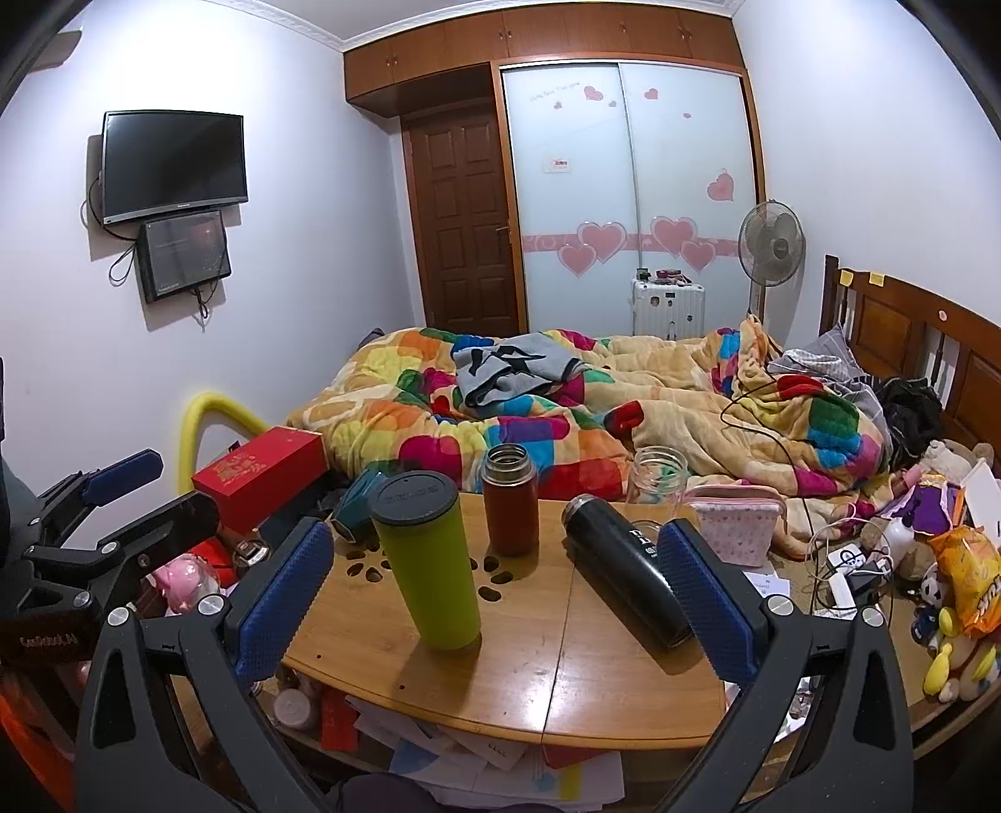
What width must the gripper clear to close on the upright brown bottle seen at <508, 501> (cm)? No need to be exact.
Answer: about 6 centimetres
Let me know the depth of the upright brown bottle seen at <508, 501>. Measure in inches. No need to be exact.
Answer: about 16 inches
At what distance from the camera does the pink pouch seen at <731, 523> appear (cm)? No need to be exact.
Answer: about 53 centimetres
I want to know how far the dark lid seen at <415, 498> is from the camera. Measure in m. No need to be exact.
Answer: about 0.26 metres
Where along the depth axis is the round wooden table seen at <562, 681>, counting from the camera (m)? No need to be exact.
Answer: about 0.28 metres
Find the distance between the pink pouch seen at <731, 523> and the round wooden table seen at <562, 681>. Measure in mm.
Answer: about 421 millimetres
